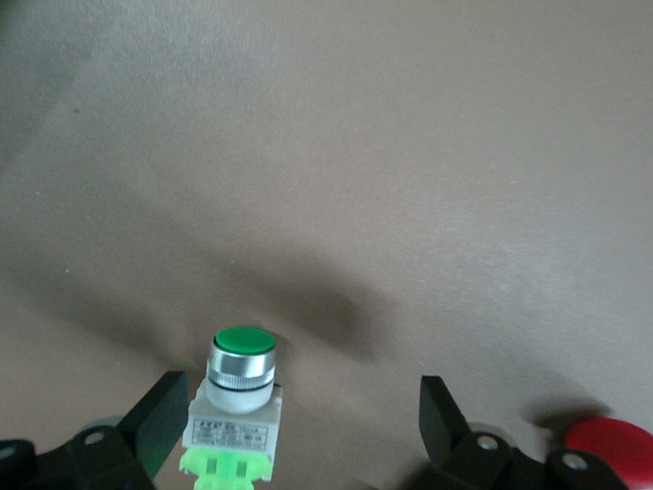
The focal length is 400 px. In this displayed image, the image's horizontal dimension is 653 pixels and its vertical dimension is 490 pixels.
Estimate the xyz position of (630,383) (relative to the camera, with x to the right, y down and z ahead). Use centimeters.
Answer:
(14.7, 6.6, 19.2)

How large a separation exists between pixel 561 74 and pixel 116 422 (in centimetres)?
24.8

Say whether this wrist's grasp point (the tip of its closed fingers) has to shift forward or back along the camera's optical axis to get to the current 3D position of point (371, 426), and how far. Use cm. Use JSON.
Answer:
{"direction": "forward", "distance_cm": 2.5}

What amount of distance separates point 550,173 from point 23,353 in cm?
24.4

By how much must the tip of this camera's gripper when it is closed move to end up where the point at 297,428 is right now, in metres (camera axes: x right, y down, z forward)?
(-0.005, 0.023, 0.024)

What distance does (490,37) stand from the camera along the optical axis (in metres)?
0.159

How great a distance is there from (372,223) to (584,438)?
14.1 centimetres

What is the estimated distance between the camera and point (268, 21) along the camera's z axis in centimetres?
15.4

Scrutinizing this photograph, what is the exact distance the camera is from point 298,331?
17.9 centimetres

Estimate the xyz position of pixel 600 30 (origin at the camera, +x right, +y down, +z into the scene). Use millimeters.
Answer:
(111, -90, 161)

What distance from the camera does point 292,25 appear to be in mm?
155

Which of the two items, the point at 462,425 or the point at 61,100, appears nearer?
the point at 462,425

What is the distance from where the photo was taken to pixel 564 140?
168 millimetres

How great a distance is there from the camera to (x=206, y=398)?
6.25 inches

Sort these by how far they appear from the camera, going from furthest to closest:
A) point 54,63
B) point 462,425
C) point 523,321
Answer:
point 523,321
point 54,63
point 462,425

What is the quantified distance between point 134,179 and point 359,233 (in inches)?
3.80

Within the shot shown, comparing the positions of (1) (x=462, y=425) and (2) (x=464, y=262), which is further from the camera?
(2) (x=464, y=262)

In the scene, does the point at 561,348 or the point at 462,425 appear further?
the point at 561,348

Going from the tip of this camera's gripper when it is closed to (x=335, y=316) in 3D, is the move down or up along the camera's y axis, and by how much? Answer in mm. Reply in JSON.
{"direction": "up", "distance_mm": 32}

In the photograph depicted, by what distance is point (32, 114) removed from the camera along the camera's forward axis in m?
0.156

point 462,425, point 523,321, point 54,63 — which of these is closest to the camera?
point 462,425

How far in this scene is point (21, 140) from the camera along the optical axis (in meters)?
0.157

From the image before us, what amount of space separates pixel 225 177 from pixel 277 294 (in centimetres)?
5.5

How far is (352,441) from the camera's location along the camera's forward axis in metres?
0.190

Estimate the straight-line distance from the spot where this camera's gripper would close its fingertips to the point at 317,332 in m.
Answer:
0.029

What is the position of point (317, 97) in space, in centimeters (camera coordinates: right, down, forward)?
(-0.5, -6.2, 16.0)
